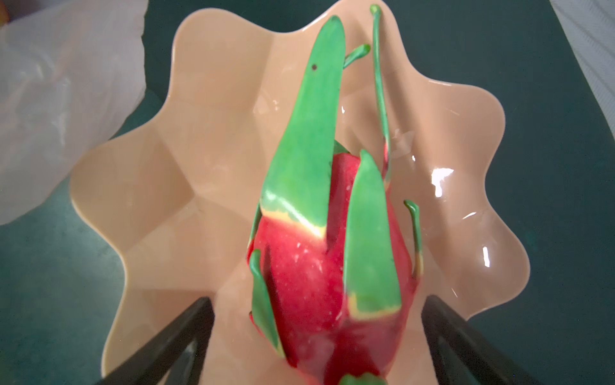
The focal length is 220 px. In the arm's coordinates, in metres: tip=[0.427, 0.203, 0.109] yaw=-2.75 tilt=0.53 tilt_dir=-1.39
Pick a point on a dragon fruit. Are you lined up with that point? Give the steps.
Dragon fruit: at (309, 286)
Where the gripper would land: (312, 310)
Error right in the image ≈ -0.003 m
Error up in the image ≈ 0.014 m
Image right, in the arm's axes = (cos(yaw), sin(yaw)) = (cos(-2.75), sin(-2.75)) = (-0.924, -0.382)
Image up, in the arm's axes = (-sin(yaw), cos(yaw)) = (0.382, -0.924)
Move = error right × image right + error up × image up = -0.003 × (-0.924, -0.382) + 0.014 × (0.382, -0.924) = (0.008, -0.012) m
New position = tip + move = (0.427, 0.203) + (0.008, -0.012) = (0.435, 0.191) m
Distance to move = √(0.008² + (-0.012)²) = 0.014 m
Lined up (within 0.02 m)? 0.014 < 0.02, so yes
